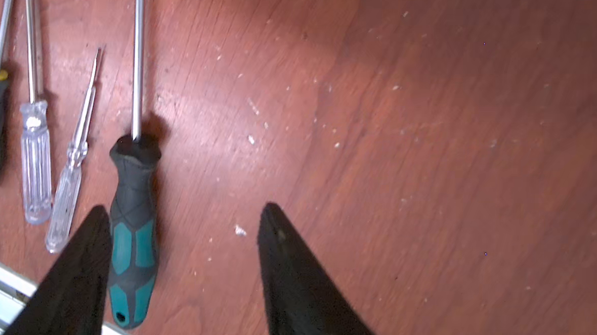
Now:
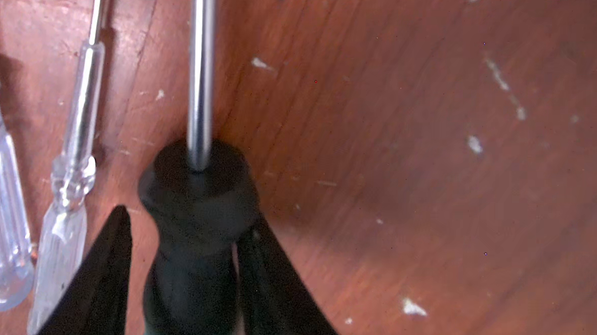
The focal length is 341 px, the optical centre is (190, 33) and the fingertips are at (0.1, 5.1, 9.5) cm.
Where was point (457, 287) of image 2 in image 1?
[257, 217]
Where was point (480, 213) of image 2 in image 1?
[259, 175]
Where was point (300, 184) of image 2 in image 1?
[181, 158]
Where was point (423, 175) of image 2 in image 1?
[233, 154]
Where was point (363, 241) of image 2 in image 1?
[212, 190]
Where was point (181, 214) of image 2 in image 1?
[129, 157]
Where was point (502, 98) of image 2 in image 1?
[257, 118]
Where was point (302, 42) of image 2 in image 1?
[177, 90]
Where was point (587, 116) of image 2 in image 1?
[291, 127]
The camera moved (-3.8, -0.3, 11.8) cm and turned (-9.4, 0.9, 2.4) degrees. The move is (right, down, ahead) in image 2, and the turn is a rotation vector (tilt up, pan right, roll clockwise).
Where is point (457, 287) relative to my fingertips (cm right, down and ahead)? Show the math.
Match in image 1: (257, 217)
Lens distortion: small
Corrected for the turn = (257, 217) rotated by (9.4, -0.9, -2.4) degrees = (253, 147)
Disparity in x = 253 - 457 = -204 px
Pixels from centre = 253 - 190 = 63 px
Depth = (focal length * move right - pixels from centre * move ahead) / disparity = (341 * (-3.8) - 63 * 11.8) / (-204) = (-1295.8 - 743.4) / (-204) = -2039.2 / (-204) = 10.0 cm
Right of the camera ~ 7.9 cm
Down from the camera ~ 7.0 cm
Offset = (right, down, depth) - fingertips = (7.9, 7.0, 10.0) - (0.1, 5.1, 9.5) = (7.8, 1.9, 0.5) cm
If I closed now, would that point be between the fingertips? no
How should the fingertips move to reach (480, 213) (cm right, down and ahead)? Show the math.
Match in image 1: (259, 175)
Lens distortion: small
Corrected for the turn = (259, 175) rotated by (9.4, -0.9, -2.4) degrees = (254, 110)
Disparity in x = 254 - 480 = -226 px
Pixels from centre = 254 - 190 = 64 px
Depth = (focal length * move right - pixels from centre * move ahead) / disparity = (341 * (-3.8) - 64 * 11.8) / (-226) = (-1295.8 - 755.2) / (-226) = -2051 / (-226) = 9.1 cm
Right of the camera ~ 7.8 cm
Down from the camera ~ 4.5 cm
Offset = (right, down, depth) - fingertips = (7.8, 4.5, 9.1) - (0.1, 5.1, 9.5) = (7.7, -0.6, -0.4) cm
If I closed now, would that point be between the fingertips? no
